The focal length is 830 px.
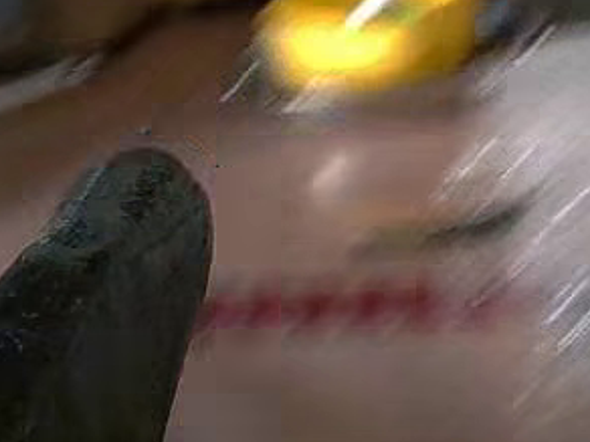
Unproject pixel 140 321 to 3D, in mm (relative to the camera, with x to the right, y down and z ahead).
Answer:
(-15, 10, 82)

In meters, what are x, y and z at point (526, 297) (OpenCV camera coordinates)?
(0.077, 0.026, 0.267)

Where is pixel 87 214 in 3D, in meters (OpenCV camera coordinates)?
(-0.021, -0.001, 0.086)

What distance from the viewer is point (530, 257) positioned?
27.3 centimetres

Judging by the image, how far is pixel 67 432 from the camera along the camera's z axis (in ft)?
0.224

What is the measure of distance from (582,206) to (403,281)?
7.0 centimetres

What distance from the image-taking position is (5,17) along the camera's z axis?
55.9cm

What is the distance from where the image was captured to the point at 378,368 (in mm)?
289

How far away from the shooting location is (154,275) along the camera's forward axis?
3.39 inches

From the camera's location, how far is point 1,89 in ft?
1.821

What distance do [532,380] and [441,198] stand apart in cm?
8.7

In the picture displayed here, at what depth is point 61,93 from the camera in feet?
1.770

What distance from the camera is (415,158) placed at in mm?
368

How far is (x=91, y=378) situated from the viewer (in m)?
0.072

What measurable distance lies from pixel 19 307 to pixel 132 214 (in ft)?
0.055
